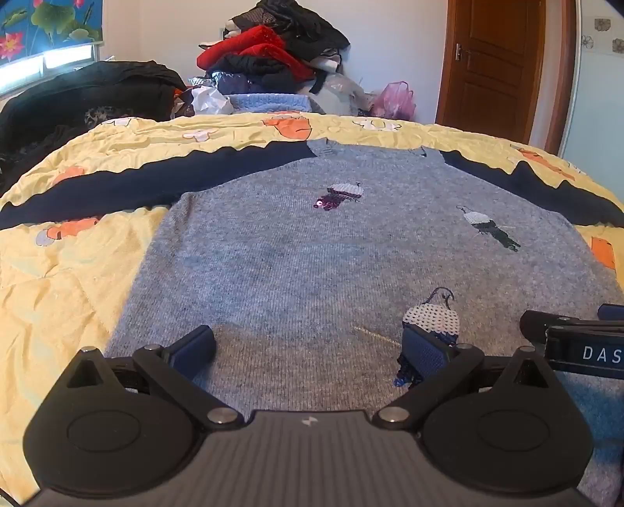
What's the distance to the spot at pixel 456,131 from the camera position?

57.9 centimetres

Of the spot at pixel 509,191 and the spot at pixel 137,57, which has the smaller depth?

The spot at pixel 509,191

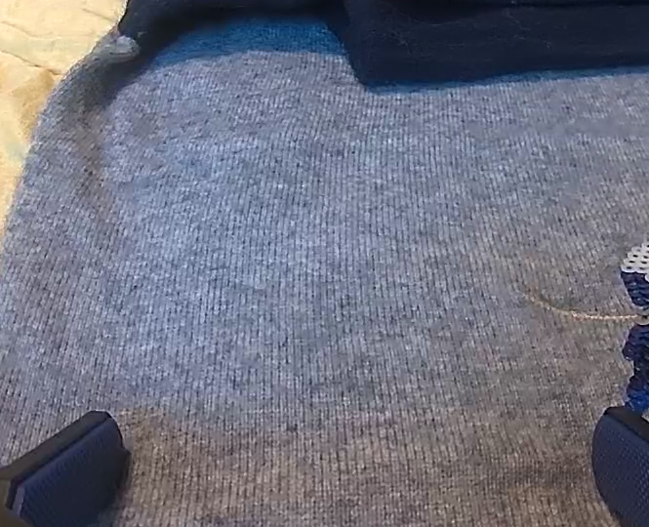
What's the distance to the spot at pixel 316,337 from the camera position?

16.5 centimetres

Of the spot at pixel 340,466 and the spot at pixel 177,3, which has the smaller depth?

The spot at pixel 340,466

